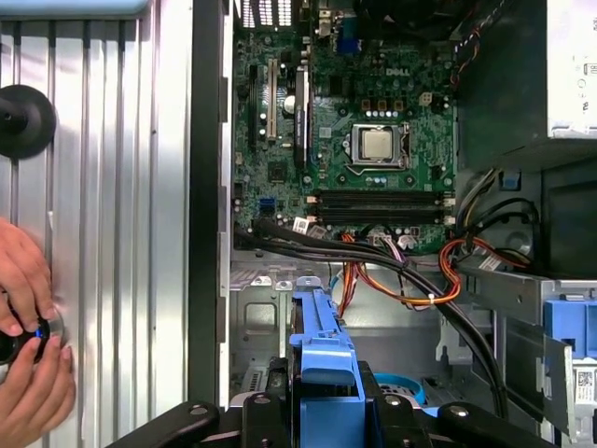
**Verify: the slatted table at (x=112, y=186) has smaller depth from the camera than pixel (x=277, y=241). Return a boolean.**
false

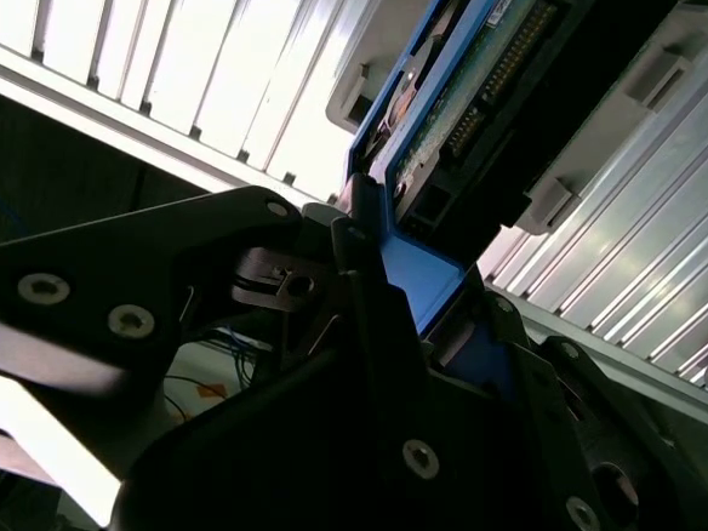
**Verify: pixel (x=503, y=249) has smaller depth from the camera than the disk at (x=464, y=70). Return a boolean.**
false

